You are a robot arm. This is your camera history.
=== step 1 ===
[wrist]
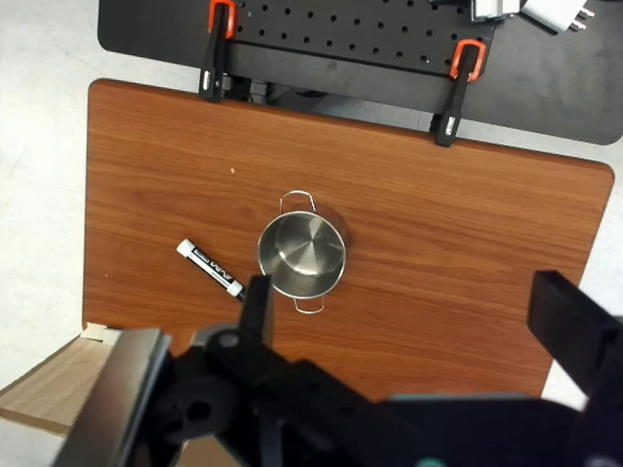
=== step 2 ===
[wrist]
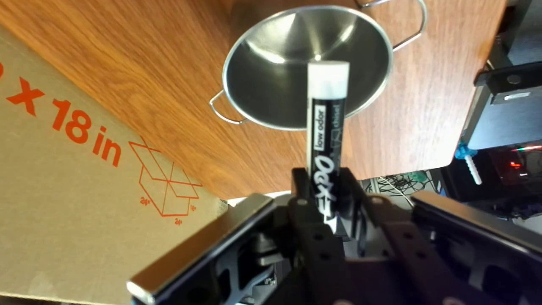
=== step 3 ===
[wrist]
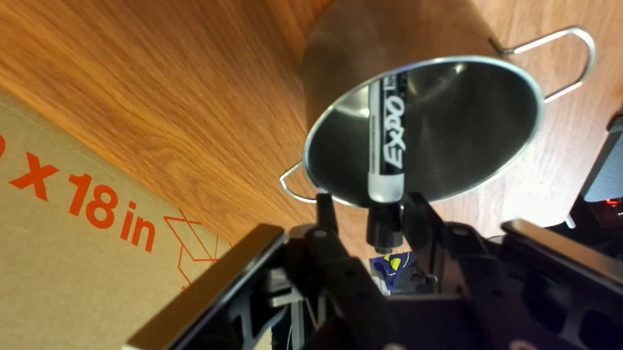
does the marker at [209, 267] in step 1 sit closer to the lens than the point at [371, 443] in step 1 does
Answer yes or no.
No.
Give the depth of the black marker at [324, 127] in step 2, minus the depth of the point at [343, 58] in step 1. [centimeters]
-37 cm.
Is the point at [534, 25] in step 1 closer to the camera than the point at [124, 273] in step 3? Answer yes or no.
No.
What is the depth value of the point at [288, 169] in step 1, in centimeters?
55 cm.
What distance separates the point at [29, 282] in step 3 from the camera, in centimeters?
20 cm.
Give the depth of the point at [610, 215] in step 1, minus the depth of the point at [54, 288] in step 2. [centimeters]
99 cm.
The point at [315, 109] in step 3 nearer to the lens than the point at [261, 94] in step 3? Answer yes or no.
Yes.
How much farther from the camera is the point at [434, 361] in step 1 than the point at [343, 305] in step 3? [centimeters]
50 cm.
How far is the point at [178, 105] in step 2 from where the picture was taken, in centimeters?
30 cm.
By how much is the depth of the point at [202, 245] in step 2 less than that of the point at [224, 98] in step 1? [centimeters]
45 cm.
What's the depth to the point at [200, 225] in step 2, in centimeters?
44 cm.
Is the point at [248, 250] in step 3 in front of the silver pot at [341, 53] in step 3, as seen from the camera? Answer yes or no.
Yes.
